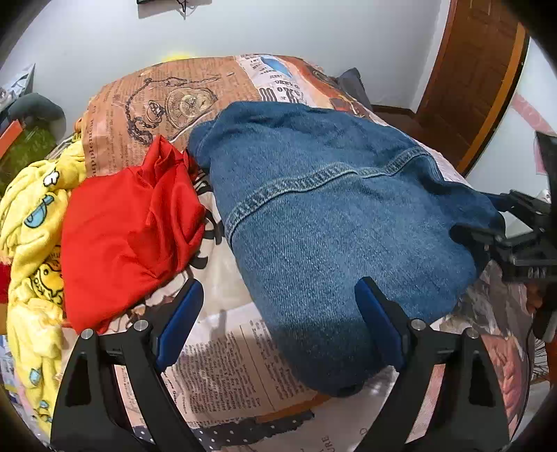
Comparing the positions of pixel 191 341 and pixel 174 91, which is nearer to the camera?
pixel 191 341

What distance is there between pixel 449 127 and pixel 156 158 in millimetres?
2099

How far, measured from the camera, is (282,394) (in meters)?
0.116

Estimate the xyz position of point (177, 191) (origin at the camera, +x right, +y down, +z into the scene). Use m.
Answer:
(-0.113, -0.037, 0.220)

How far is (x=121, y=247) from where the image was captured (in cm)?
19.6

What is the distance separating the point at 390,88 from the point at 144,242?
2.049m

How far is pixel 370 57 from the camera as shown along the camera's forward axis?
44.32 inches

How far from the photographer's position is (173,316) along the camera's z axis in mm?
75

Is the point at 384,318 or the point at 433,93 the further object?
the point at 433,93

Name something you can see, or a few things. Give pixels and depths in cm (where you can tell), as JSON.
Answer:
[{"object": "yellow cartoon-print garment", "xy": [31, 229]}, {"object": "red garment", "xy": [128, 229], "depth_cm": 20.4}, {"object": "wooden door", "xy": [473, 66]}, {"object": "newspaper-print bedspread", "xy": [222, 368], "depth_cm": 13.3}]

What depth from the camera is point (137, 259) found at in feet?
0.630

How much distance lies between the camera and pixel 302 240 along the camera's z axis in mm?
123

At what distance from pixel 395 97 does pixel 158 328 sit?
7.217 feet

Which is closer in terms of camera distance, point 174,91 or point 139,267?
point 139,267

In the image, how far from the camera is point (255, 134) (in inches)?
7.54

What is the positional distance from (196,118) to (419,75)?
6.990 ft

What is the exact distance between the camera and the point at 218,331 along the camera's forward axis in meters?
0.155

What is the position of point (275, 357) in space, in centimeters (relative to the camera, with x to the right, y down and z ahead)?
(-0.2, 9.6, 13.2)
